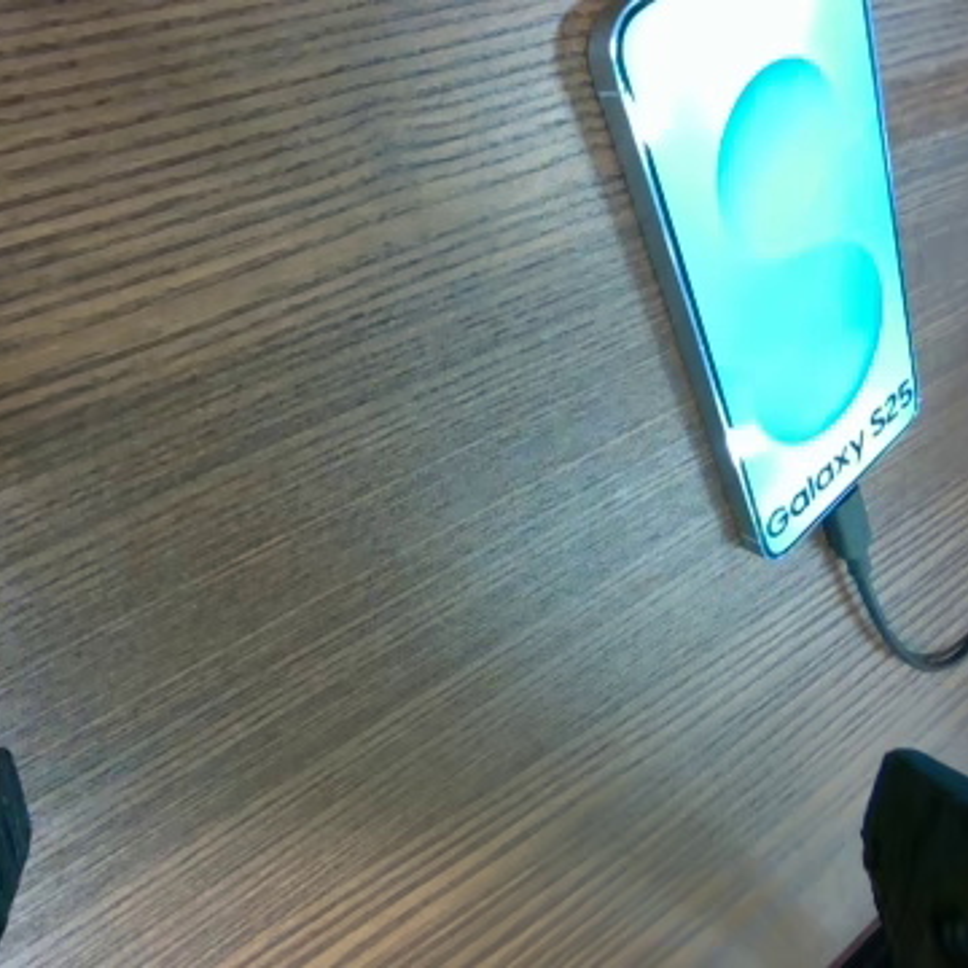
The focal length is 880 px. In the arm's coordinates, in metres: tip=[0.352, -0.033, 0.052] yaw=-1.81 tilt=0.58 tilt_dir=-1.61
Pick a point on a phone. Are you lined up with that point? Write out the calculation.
Phone: at (738, 79)
Spot straight below the gripper: (235, 567)
Error right in the image ≈ 0.105 m
Error up in the image ≈ 0.082 m
Image right, in the arm's axes = (cos(yaw), sin(yaw)) = (cos(-1.81), sin(-1.81)) = (-0.237, -0.972)
Image up, in the arm's axes = (-sin(yaw), cos(yaw)) = (0.972, -0.237)
Move = error right × image right + error up × image up = 0.105 × (-0.237, -0.972) + 0.082 × (0.972, -0.237) = (0.055, -0.121) m
Target = tip + move = (0.352, -0.033) + (0.055, -0.121) = (0.407, -0.154) m
Length of the move = √(0.055² + (-0.121)²) = 0.133 m
Lined up (within 0.02 m)? 0.133 ≥ 0.02, so no
